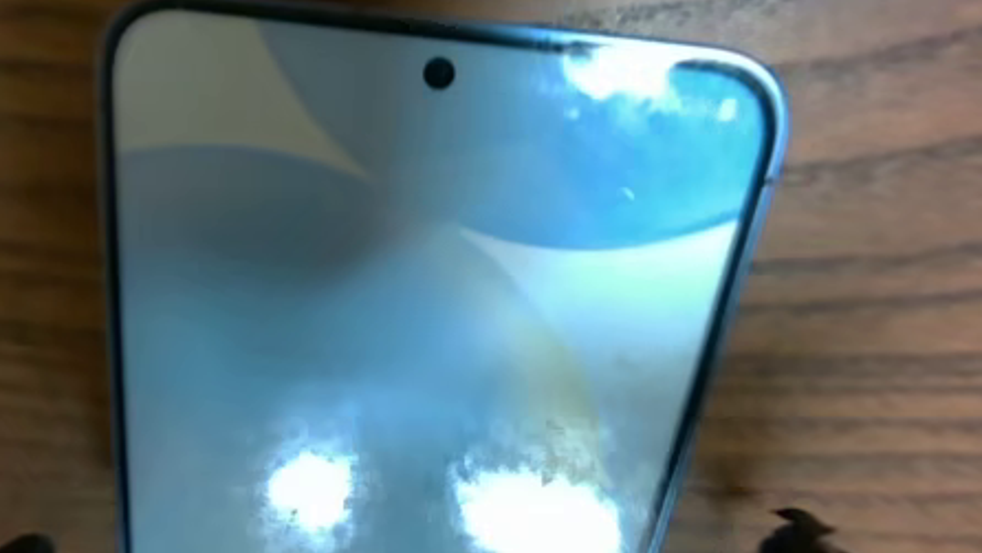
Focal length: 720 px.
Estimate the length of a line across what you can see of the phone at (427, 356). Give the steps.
Real size ≈ 8.1 cm
Opposite edges: (113, 356), (714, 356)
Apparent size = 714 - 113 = 601 px
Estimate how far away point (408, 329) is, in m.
0.094
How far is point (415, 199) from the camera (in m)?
0.087
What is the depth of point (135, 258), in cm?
9.3
